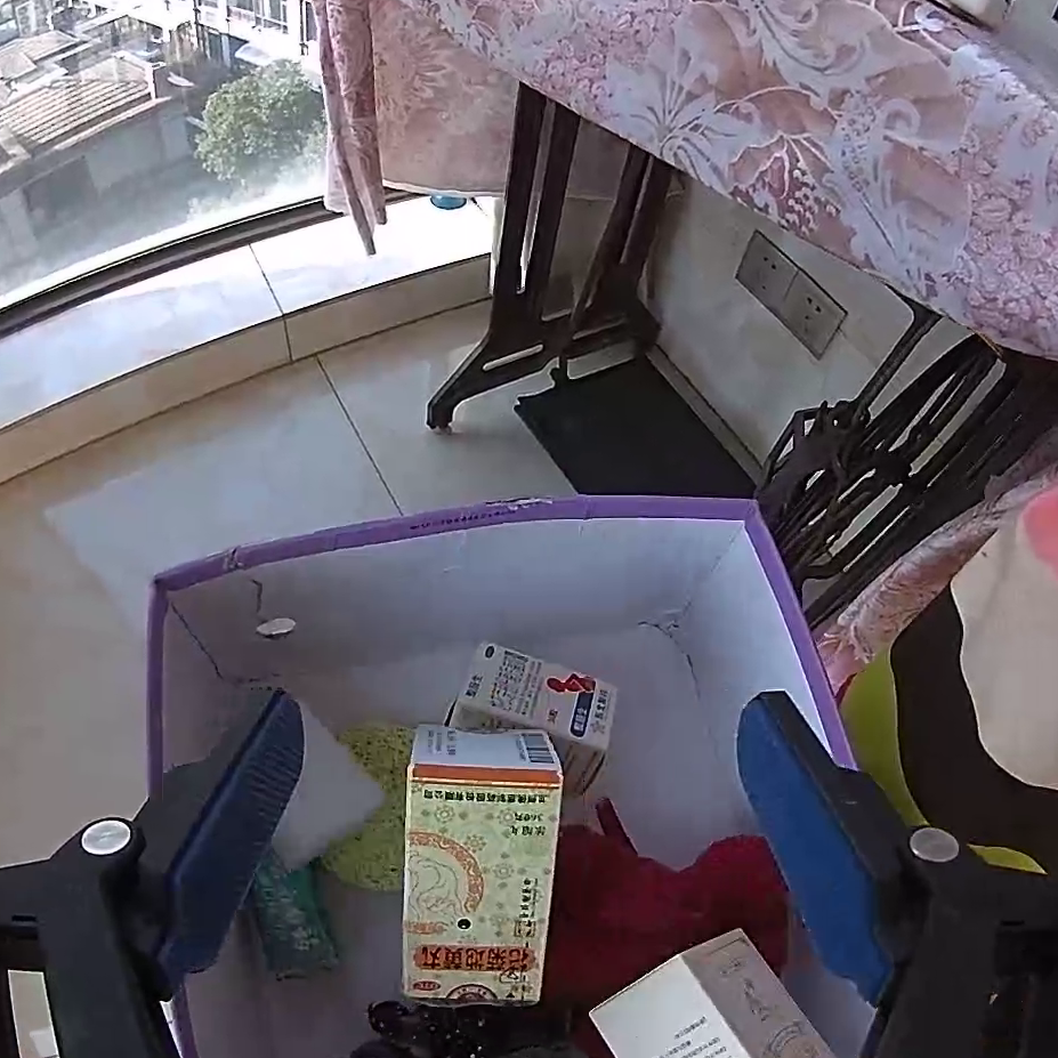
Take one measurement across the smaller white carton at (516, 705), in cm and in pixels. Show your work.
Real size: about 6.8 cm
Opposite edges: (464, 683), (607, 745)
Apparent size = sqrt((607 - 464)^2 + (745 - 683)^2) = 156 px
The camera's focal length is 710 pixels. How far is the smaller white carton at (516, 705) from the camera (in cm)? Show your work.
Depth = focal length * real size / apparent size = 710 * 6.8 / 156 = 30.9 cm
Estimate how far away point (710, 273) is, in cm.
92.5
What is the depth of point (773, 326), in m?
0.876
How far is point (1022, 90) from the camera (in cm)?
17.2
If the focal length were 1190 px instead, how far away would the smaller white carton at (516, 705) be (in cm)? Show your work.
Depth = focal length * real size / apparent size = 1190 * 6.8 / 156 = 51.9 cm
